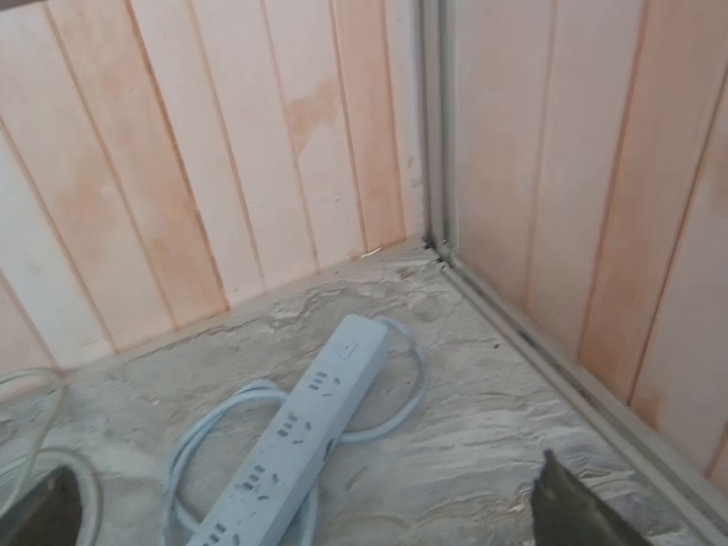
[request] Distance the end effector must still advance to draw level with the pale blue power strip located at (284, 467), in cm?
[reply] 16.1 centimetres
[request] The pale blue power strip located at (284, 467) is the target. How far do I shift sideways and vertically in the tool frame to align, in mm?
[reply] Left by 21 millimetres; down by 200 millimetres
